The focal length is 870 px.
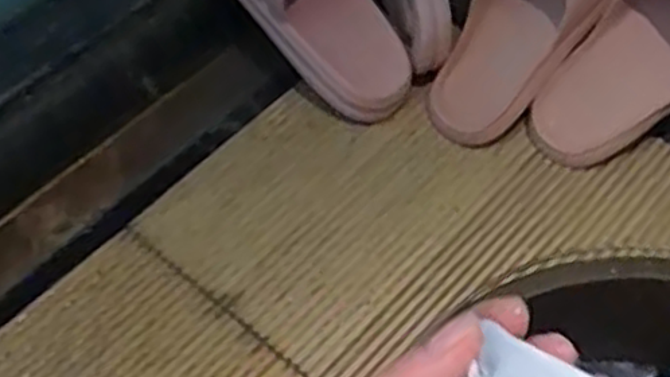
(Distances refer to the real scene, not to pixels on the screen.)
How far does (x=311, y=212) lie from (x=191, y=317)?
0.124 m

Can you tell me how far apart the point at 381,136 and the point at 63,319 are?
0.961 feet

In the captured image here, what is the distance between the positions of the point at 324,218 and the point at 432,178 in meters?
0.096

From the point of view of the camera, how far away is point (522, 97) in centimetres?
71.0

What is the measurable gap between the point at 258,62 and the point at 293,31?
0.089 m

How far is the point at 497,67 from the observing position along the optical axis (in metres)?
0.721

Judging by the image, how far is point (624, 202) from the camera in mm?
680

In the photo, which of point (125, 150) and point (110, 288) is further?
point (125, 150)

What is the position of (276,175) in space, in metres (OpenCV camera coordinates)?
(-0.048, -0.011, 0.727)

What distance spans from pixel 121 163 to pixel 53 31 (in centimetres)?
13.1

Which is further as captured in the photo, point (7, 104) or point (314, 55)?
point (314, 55)

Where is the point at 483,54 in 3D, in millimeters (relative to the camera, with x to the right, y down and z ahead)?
(126, -113, 729)

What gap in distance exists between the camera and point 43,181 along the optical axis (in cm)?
73.8

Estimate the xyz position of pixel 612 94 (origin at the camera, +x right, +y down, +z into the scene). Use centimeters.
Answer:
(22.2, -7.5, 68.2)

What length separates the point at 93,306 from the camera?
66.1 centimetres

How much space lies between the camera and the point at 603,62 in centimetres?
68.7

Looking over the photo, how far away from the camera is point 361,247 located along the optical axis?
0.662m

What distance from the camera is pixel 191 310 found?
0.653m

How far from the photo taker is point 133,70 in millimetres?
760

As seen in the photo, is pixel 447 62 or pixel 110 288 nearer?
pixel 110 288

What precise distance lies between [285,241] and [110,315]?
0.141 m
